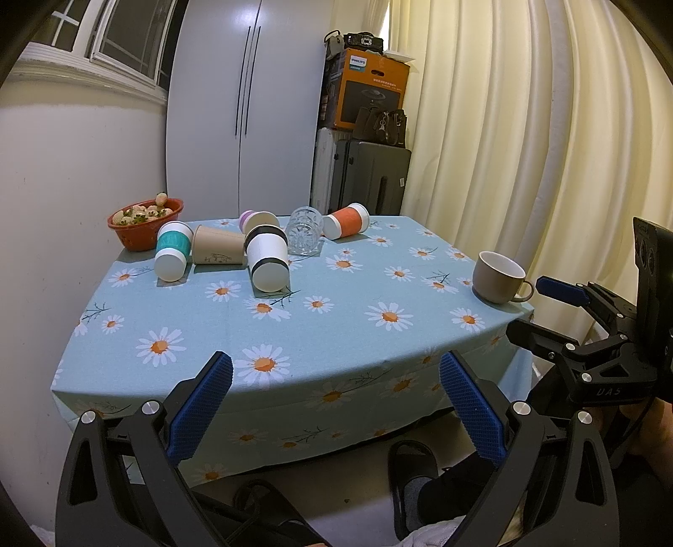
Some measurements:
The distance from the camera to point <336, 170> is 57.5 in.
When point <194, 237> and point <470, 229> are compared by distance to the camera, the closer is point <194, 237>.
Point <342, 167> has a depth from the camera of 54.9 in.
Between point <137, 340> and point <340, 206>, the more distant from the lens is point <340, 206>.
Point <521, 358> is at a depth of 16.5 in.
Point <336, 170> and point <194, 237> are 49.5 in apart.
